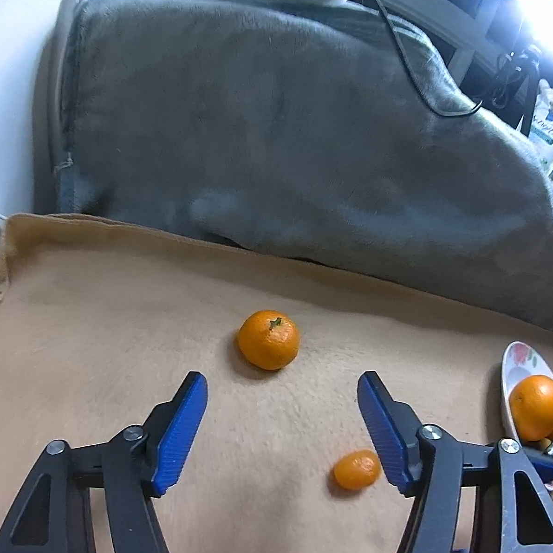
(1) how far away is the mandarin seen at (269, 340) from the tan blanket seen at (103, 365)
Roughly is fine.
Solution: 4 in
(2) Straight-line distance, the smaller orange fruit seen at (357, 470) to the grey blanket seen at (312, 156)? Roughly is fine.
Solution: 7 in
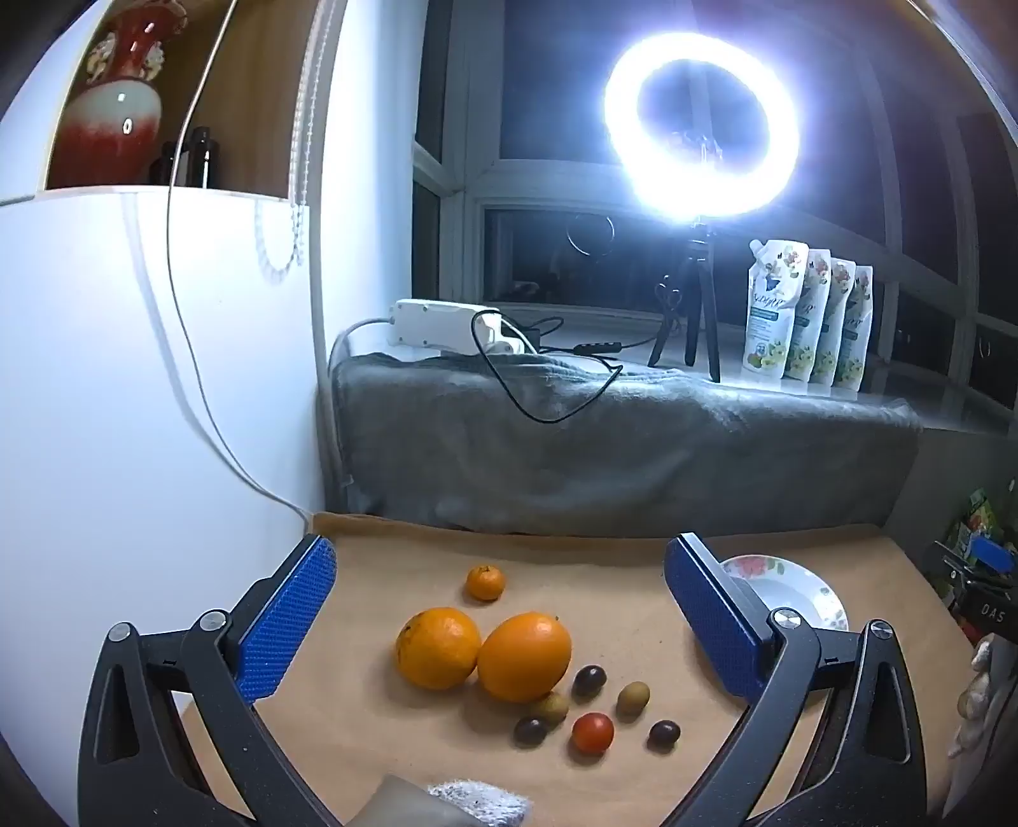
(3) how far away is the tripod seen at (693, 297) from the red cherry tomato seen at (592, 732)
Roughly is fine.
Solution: 19 in
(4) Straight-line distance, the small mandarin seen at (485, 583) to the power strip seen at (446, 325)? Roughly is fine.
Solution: 10 in
